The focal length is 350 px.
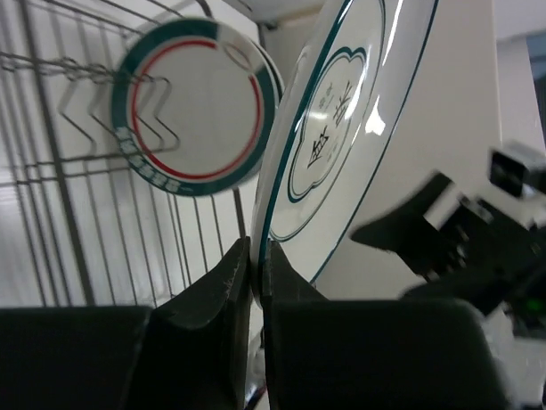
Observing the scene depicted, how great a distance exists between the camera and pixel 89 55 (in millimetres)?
392

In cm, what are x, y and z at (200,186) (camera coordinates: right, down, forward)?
(-8.7, -2.2, 42.2)

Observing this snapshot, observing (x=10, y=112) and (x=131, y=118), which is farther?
(x=131, y=118)

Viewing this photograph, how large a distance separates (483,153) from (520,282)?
0.66 metres

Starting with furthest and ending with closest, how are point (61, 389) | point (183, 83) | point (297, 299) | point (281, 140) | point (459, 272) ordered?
point (183, 83) → point (459, 272) → point (281, 140) → point (297, 299) → point (61, 389)

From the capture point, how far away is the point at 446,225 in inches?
14.39

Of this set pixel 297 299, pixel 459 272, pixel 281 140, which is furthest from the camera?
pixel 459 272

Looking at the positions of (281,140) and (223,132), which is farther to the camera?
(223,132)

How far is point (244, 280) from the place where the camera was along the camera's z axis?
0.10m

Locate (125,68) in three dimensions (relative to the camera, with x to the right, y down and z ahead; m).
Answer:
(-0.173, -0.160, 0.405)

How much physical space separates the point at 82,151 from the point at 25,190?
0.08 metres

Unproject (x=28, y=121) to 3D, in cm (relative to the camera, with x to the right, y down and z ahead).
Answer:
(-23.1, -7.9, 32.5)

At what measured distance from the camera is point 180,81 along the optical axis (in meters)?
0.40

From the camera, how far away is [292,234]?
20.0 centimetres

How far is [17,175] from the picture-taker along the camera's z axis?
0.31 meters

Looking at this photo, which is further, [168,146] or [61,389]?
[168,146]

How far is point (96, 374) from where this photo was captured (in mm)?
29

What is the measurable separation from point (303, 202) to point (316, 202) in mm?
17

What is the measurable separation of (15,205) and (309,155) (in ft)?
0.94

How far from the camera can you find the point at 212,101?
401 millimetres

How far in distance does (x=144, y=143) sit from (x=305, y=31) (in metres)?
0.80

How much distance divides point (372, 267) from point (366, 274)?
0.096 ft

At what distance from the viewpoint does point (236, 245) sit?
133 millimetres
